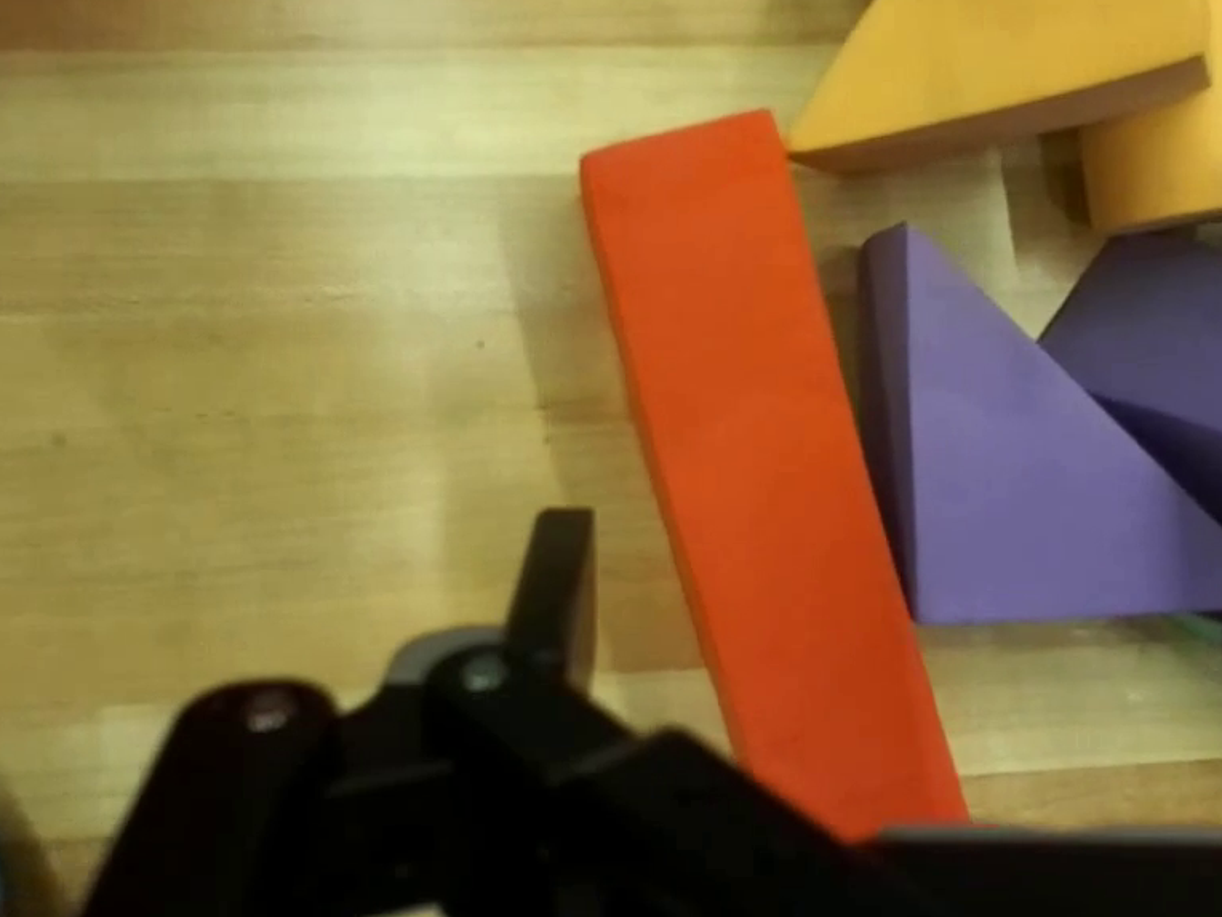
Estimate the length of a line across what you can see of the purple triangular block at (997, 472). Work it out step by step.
Real size ≈ 4.8 cm
Opposite edges: (899, 572), (1080, 389)
Size in the image = √((1080 - 899)² + (572 - 389)²) = 257 px
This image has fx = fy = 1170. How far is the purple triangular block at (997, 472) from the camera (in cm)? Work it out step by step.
Distance from the camera = focal length × real size / size in the image = 1170 × 4.8 / 257 = 21.9 cm
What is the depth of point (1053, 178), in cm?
25.5
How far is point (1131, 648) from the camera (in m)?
0.255
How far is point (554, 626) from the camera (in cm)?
12.4
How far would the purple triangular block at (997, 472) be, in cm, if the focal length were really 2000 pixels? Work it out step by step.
Distance from the camera = focal length × real size / size in the image = 2000 × 4.8 / 257 = 37.4 cm
